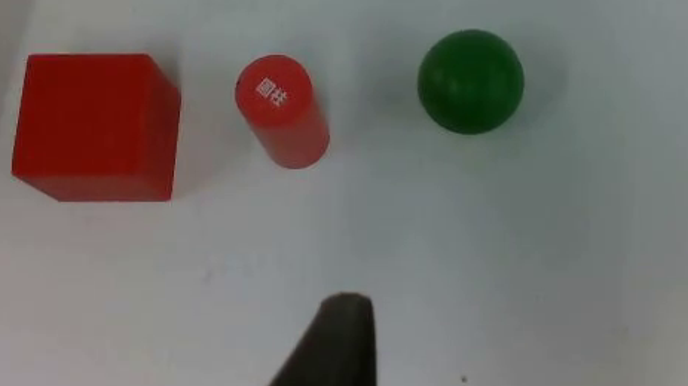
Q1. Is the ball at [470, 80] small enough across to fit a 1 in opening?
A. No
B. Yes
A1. A.

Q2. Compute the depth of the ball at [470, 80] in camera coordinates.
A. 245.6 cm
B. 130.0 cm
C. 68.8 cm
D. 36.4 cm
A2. D.

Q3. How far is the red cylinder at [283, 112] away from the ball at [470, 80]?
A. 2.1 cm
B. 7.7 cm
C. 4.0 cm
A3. B.

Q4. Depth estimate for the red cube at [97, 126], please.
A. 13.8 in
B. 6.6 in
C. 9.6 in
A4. A.

